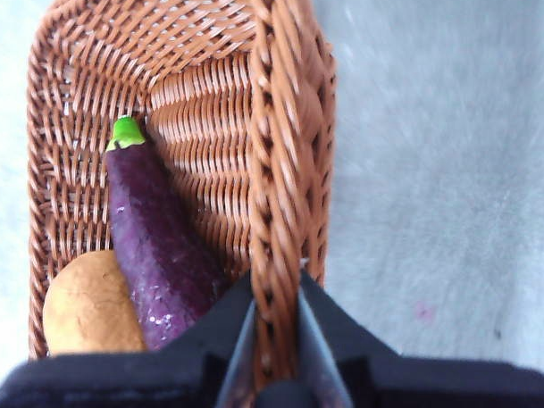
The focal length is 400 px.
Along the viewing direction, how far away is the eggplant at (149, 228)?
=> 7.5 in
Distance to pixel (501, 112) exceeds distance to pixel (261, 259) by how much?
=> 4.7 in
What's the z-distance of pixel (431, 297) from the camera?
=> 9.0 in
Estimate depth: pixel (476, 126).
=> 9.1 in
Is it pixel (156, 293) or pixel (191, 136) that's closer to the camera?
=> Pixel (156, 293)
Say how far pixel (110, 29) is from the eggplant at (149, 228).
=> 4.5 in
